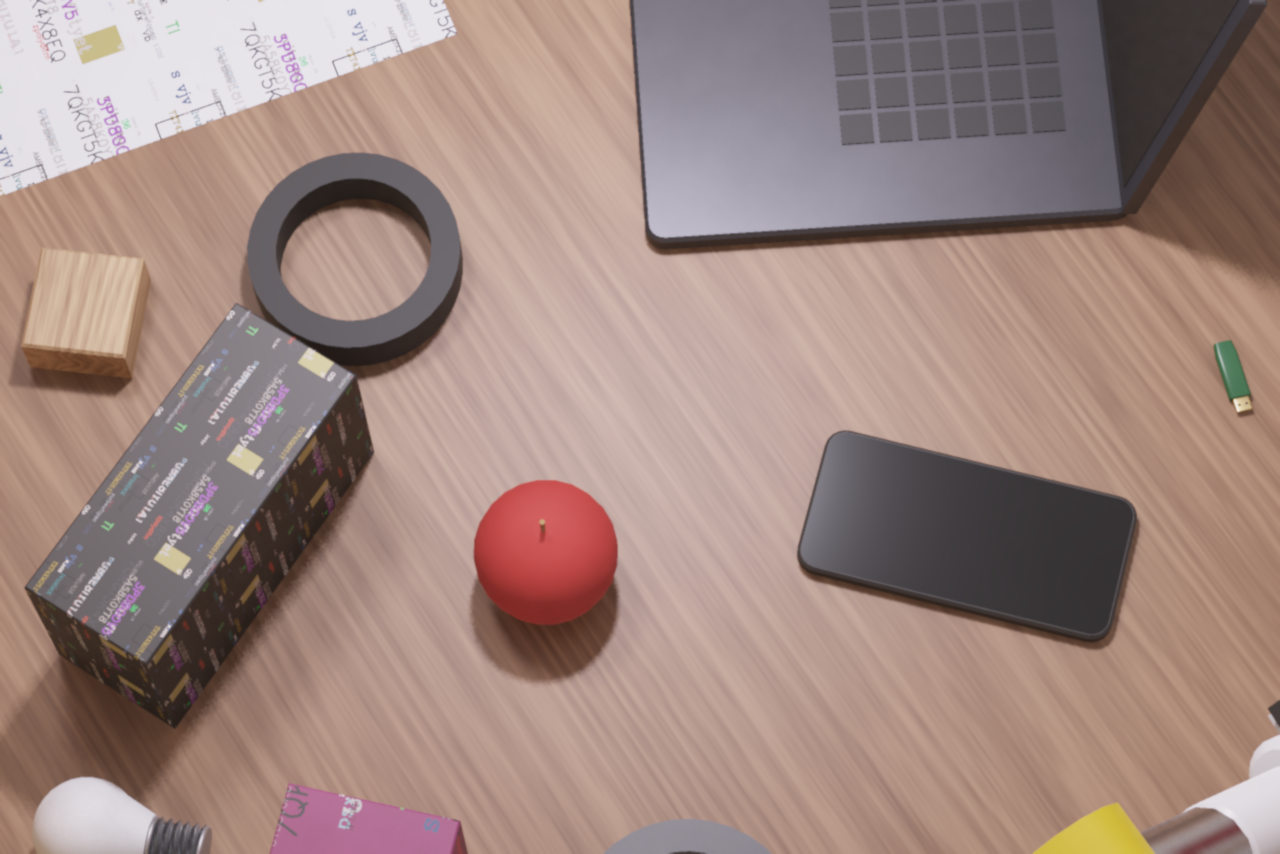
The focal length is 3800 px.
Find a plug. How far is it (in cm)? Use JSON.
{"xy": [1233, 375], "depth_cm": 183.8}
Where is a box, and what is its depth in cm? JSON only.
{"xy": [203, 515], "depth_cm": 172.1}
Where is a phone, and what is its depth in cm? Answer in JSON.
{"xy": [967, 536], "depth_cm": 180.8}
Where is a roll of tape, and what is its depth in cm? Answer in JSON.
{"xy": [330, 189], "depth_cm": 187.2}
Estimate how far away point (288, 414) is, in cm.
173.8
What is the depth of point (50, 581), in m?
1.711
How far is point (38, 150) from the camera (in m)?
1.900
